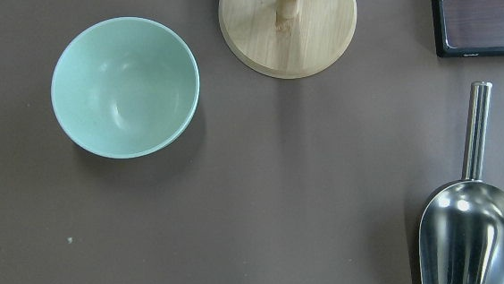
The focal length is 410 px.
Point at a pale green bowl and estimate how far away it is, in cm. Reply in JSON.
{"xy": [126, 80], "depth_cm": 42.4}
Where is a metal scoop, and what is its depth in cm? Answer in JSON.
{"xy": [471, 221], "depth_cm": 40.1}
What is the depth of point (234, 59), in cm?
44.7
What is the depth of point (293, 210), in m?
0.423
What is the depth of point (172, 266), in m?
0.410
